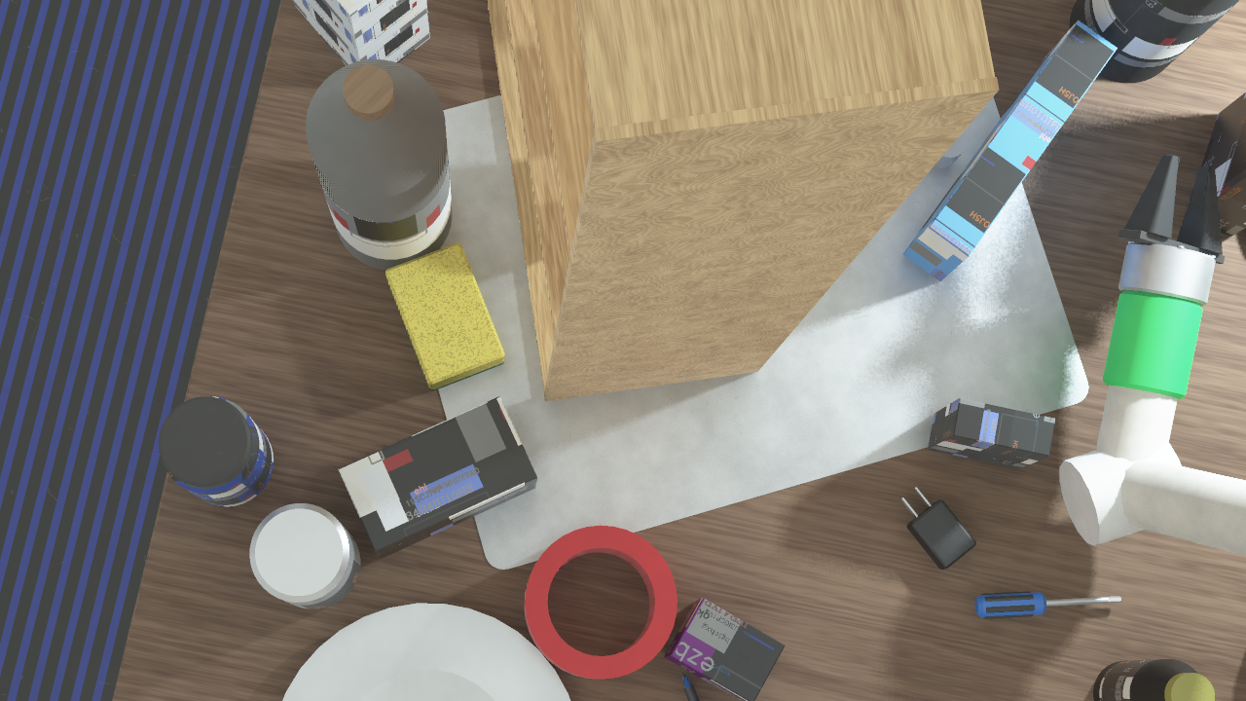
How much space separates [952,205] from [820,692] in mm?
366

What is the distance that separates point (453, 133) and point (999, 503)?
495 millimetres

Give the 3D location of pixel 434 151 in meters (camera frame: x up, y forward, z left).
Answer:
(0.125, 1.231, 0.119)

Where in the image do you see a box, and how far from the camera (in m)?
(439, 477), 1.358 m

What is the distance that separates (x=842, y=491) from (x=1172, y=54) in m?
0.41

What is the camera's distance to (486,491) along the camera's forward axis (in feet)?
4.46

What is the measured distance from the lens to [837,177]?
0.88m

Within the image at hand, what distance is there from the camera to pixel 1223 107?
1525 millimetres

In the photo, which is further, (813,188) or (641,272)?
(641,272)

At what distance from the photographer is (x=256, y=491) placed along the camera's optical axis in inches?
55.21

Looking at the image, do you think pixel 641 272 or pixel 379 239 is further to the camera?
pixel 379 239

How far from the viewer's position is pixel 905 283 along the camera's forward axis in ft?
4.87

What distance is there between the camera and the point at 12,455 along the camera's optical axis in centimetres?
234.0

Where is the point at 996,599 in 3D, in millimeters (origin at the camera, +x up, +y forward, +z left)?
(-182, 1431, -273)

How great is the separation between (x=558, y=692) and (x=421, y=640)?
0.10m

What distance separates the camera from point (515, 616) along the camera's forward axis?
1422mm

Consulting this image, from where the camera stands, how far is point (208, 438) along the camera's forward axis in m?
1.30

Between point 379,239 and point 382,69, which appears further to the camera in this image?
point 379,239
